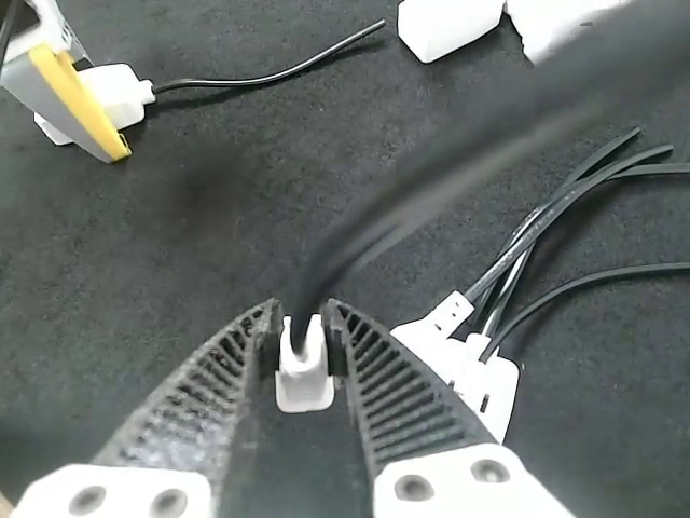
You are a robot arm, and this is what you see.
pixel column 64, row 229 camera distance (centimetres) ... 22.9
pixel column 283, row 493 camera distance (centimetres) ... 16.9
pixel column 51, row 309 camera distance (centimetres) ... 21.1
pixel column 431, row 493 camera distance (centimetres) ... 7.4
